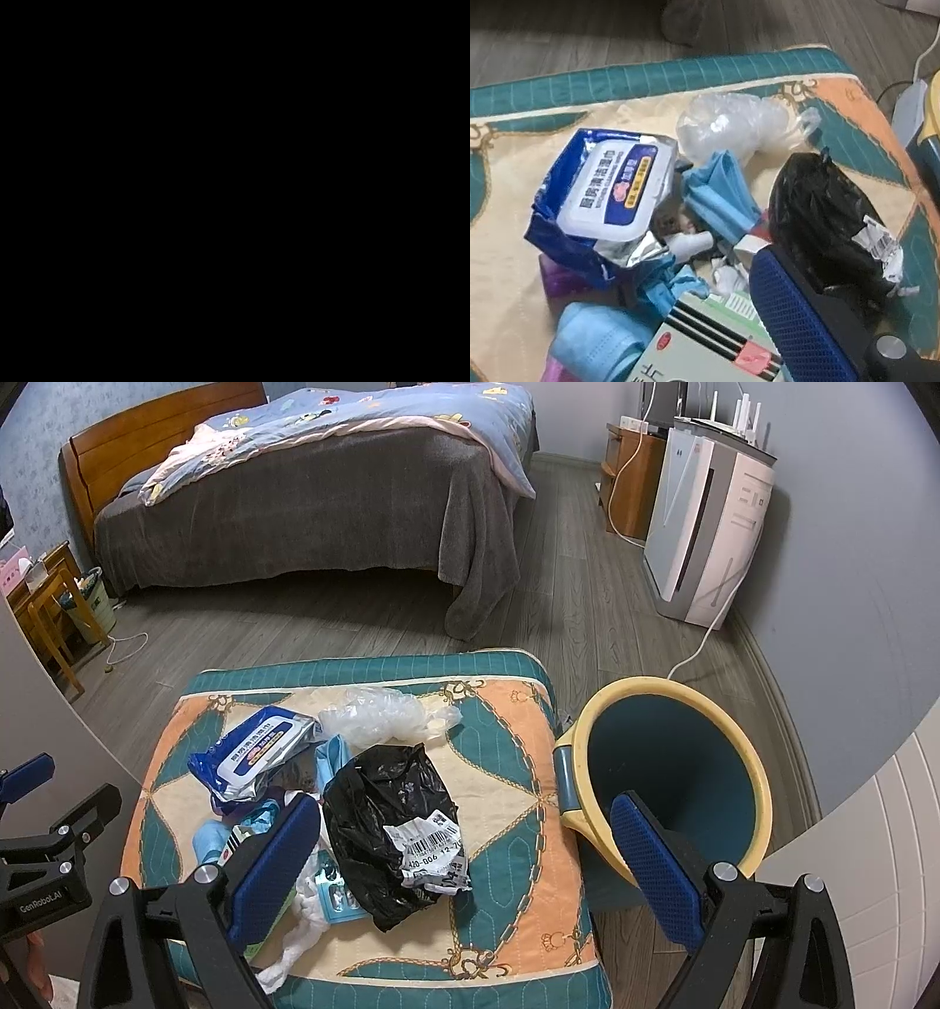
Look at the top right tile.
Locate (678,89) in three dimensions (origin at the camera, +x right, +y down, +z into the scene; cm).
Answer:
(-2.5, -9.7, 42.6)

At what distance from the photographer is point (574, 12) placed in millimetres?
861

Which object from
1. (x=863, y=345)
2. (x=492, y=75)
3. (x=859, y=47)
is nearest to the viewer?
(x=863, y=345)

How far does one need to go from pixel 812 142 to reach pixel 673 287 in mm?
219

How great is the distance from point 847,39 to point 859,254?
2.632 feet

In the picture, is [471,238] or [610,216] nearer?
[610,216]

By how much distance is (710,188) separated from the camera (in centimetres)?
34.4

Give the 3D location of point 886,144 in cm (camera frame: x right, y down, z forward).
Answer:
(18.8, -4.0, 43.0)

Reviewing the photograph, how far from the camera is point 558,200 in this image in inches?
11.63

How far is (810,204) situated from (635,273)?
0.12 meters

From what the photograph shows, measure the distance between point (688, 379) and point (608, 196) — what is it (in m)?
0.13

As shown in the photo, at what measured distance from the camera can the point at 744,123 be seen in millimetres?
374

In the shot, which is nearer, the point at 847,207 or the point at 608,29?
the point at 847,207

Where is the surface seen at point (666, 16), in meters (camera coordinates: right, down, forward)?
(-0.063, -0.335, 0.824)

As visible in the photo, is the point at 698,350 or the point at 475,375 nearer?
the point at 698,350

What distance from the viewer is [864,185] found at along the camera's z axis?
39.8cm

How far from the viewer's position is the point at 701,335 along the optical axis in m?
0.24

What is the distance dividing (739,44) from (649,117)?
537 mm

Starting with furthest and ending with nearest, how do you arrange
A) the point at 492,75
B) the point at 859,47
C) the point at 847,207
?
the point at 859,47 > the point at 492,75 > the point at 847,207

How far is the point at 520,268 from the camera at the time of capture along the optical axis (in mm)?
310

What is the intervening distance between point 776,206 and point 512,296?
19.4cm

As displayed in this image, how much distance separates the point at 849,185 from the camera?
342 millimetres

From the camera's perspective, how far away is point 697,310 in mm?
239
